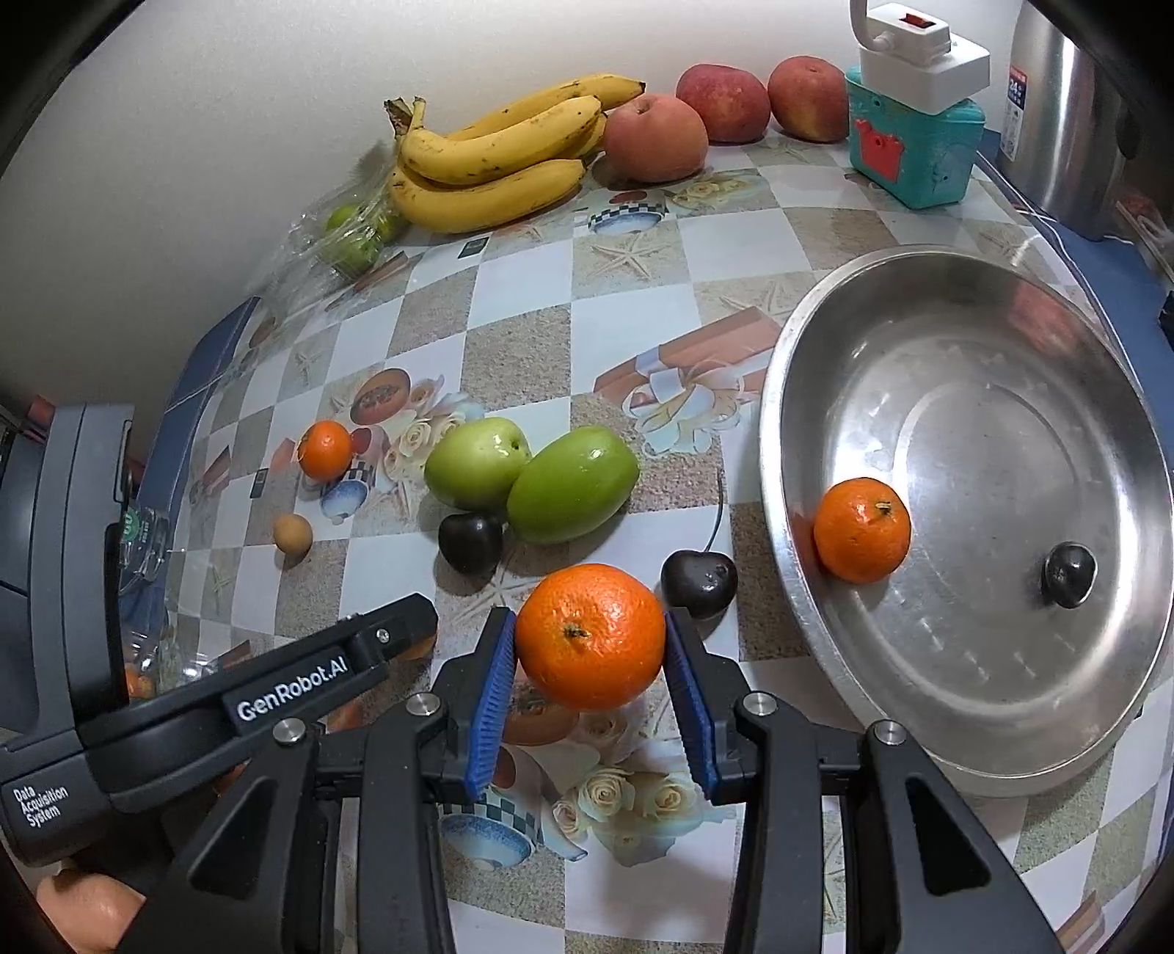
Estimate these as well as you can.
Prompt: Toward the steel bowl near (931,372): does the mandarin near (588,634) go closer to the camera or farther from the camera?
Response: farther

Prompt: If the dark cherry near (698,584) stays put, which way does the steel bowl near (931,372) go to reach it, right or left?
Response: left

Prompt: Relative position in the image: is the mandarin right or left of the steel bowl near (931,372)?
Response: left

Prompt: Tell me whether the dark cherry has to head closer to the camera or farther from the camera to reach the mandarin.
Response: closer

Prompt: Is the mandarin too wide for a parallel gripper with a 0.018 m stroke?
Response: yes

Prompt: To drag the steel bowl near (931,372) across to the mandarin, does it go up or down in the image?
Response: down

